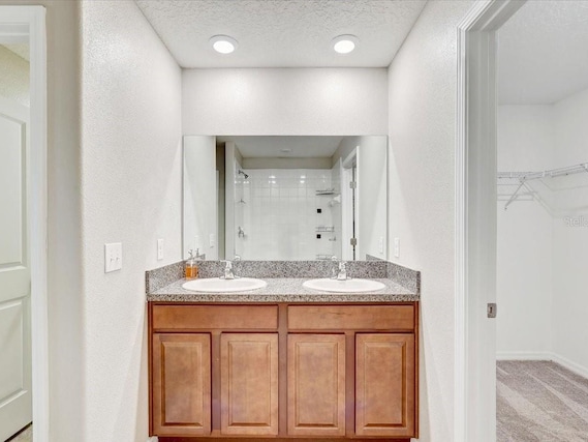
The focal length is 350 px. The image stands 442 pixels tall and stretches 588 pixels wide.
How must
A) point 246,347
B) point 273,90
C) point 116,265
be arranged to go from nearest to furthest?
point 116,265, point 246,347, point 273,90

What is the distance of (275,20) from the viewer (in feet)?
6.12

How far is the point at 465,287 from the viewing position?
4.52 ft

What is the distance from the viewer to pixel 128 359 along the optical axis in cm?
167

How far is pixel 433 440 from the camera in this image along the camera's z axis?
1683 mm

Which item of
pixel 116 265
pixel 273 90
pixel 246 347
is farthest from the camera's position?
pixel 273 90

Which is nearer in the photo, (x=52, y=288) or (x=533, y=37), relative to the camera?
(x=52, y=288)

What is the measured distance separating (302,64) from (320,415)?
215cm

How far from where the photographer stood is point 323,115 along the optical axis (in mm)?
2440

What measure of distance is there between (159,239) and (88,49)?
1.04m

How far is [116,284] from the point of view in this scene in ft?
5.04

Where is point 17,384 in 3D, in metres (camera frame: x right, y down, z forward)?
(-1.67, 0.99, 2.09)

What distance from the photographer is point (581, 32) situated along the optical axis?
2136 mm

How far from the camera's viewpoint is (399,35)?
2.02m

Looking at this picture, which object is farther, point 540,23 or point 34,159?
point 540,23

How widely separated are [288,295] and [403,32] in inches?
62.7

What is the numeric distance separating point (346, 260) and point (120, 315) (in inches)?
56.7

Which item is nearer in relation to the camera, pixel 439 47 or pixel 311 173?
pixel 439 47

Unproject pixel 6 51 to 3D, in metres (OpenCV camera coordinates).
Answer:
(-1.77, -1.04, 2.13)

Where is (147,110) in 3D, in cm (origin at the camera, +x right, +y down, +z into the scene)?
(-78, -59, 185)

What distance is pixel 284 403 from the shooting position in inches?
75.4

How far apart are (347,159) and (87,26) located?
1657 millimetres

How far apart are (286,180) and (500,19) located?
1492 millimetres
